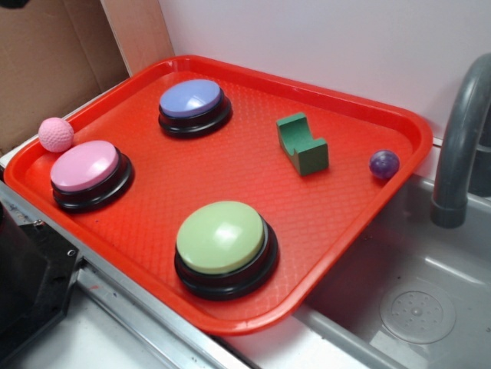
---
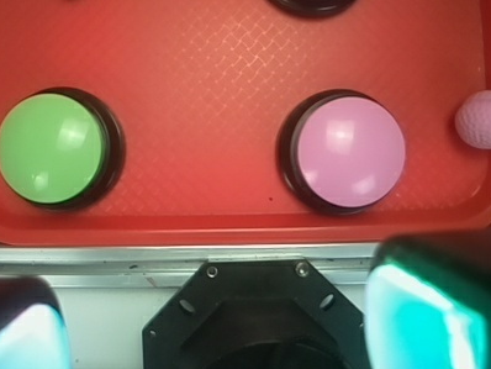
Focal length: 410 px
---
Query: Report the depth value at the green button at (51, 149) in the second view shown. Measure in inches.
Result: 10 in
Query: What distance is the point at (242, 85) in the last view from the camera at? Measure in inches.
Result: 11 in
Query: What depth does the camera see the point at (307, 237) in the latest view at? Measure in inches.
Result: 11 in
